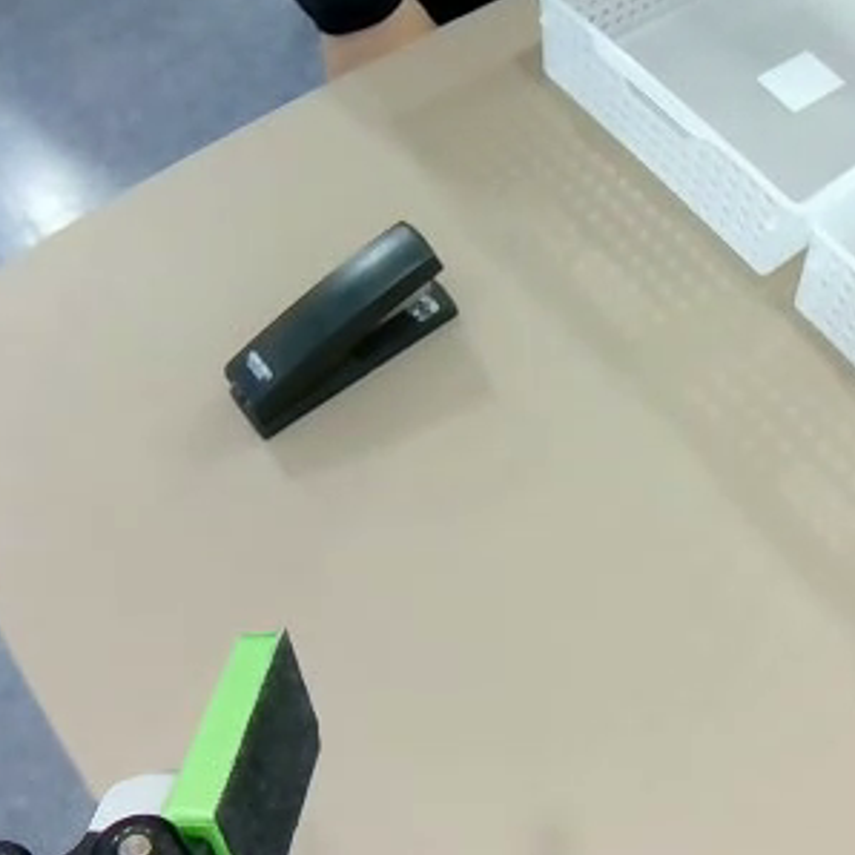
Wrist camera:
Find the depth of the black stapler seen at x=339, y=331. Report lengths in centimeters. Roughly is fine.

48 centimeters.

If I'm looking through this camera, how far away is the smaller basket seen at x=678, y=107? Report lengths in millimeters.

523 millimeters.

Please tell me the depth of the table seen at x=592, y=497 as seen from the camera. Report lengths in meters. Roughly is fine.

0.49 meters.

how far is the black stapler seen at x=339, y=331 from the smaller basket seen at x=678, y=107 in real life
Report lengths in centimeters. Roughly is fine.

21 centimeters.

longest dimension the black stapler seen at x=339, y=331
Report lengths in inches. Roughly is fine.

5 inches.

